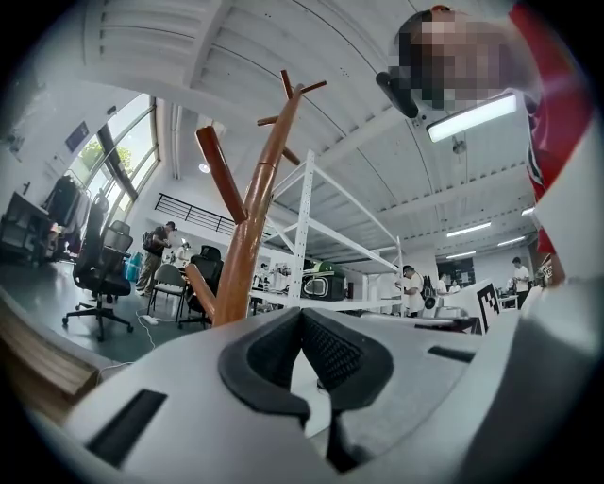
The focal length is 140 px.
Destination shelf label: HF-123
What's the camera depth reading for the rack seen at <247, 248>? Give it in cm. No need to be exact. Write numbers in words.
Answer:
Fourteen centimetres
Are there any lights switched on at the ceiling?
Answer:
Yes, there are lights switched on at the ceiling.
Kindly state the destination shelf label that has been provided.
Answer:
HF-123
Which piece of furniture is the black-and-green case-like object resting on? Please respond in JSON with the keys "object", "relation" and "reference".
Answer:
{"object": "black-and-green case-like object", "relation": "on", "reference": "white metal shelving rack"}
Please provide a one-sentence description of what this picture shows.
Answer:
The picture shows a wide-angle view past a gripper's black jaws in a bright indoor workspace, with a wooden stand with pegs, white metal shelving, office chairs and several people.
